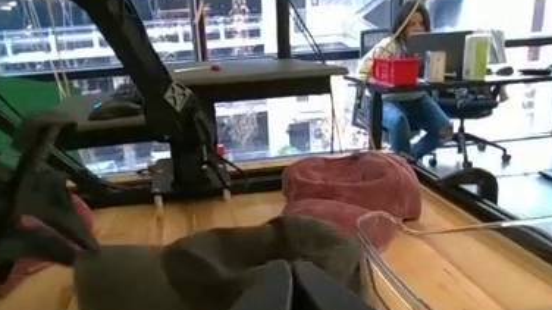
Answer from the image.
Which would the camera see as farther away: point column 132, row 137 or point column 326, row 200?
Point column 132, row 137.
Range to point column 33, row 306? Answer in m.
0.453 metres.
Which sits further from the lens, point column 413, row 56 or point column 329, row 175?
Point column 413, row 56.
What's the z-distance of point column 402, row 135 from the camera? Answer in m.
3.316 metres.
